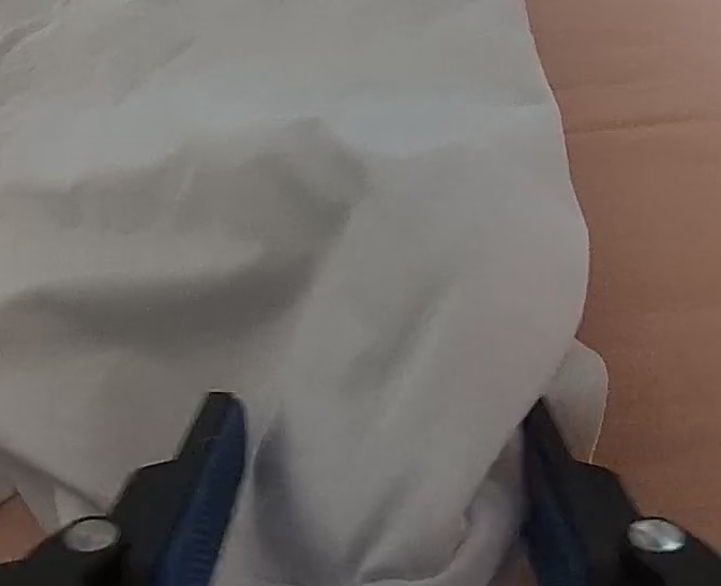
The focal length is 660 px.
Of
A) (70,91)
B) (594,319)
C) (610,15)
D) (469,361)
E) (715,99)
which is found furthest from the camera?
(70,91)

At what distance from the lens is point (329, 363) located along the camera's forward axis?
119mm

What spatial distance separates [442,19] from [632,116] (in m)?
0.066

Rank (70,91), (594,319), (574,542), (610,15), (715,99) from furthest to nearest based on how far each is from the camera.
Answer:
(70,91) → (610,15) → (715,99) → (594,319) → (574,542)

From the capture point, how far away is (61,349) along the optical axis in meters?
0.149

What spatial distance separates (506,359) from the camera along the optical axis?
0.353 feet

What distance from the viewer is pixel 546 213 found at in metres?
0.126

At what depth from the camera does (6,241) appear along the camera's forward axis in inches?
7.15

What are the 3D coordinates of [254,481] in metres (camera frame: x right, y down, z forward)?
(-0.019, 0.034, 0.113)

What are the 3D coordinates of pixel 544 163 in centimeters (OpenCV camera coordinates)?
(3.9, -2.7, 13.5)

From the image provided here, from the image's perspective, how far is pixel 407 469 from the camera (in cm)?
10.2

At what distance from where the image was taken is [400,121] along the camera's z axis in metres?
0.156

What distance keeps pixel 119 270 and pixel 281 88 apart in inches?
2.92

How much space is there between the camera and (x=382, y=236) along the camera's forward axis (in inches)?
5.10

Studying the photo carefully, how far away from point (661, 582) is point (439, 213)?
0.081 meters

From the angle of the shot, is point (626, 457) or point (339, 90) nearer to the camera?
point (626, 457)

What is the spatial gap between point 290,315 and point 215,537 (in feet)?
0.187

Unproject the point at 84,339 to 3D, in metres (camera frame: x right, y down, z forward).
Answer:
(-0.066, 0.012, 0.149)

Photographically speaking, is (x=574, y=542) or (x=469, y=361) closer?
(x=574, y=542)

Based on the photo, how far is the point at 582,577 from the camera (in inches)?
2.84

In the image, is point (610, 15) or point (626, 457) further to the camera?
point (610, 15)

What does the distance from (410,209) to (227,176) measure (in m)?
0.054
